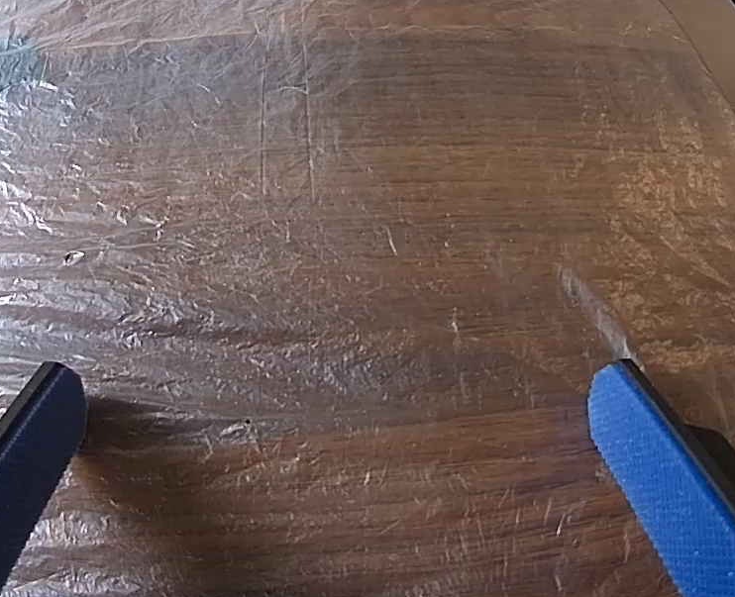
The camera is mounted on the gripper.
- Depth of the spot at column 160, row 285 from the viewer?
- Around 4.9 in.
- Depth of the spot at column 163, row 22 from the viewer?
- Around 6.5 in.
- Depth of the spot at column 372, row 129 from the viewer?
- Around 5.8 in.
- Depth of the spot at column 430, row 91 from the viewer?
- Around 6.1 in.
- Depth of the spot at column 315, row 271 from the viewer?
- Around 5.1 in.
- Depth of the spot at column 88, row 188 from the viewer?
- Around 5.4 in.
